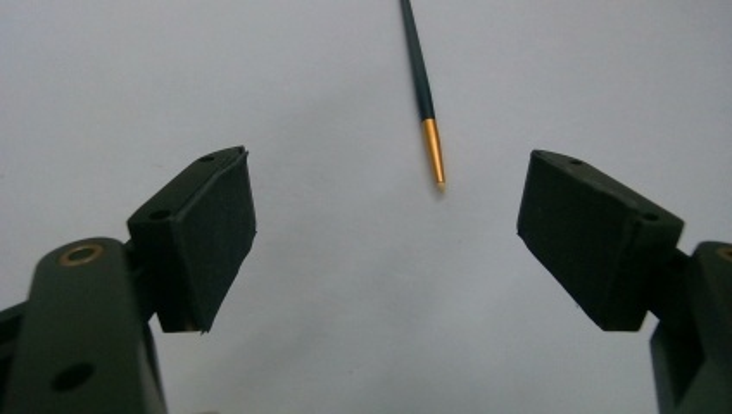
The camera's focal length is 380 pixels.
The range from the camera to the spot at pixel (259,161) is 183 millimetres.
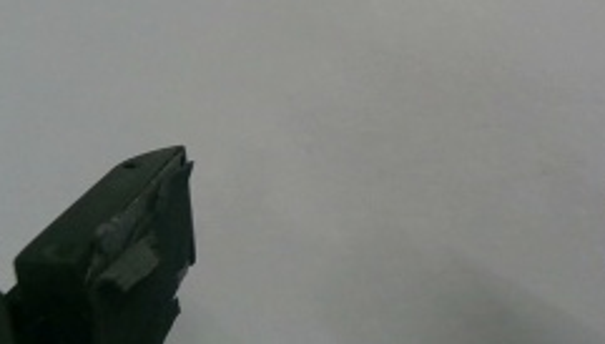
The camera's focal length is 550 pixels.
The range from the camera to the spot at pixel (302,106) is 161 millimetres.
